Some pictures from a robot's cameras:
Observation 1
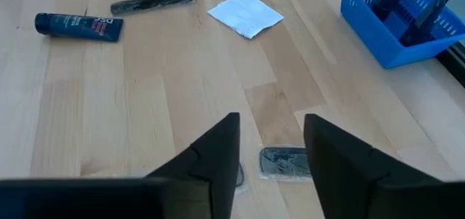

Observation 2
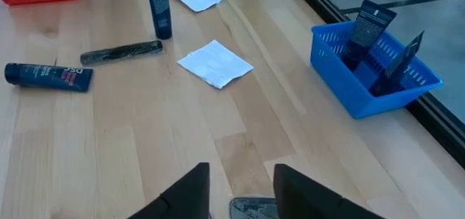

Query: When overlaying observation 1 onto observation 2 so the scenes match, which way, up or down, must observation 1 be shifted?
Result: down
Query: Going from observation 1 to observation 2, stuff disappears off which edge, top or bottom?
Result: bottom
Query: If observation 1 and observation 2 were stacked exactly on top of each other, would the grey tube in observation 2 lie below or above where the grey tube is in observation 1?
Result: below
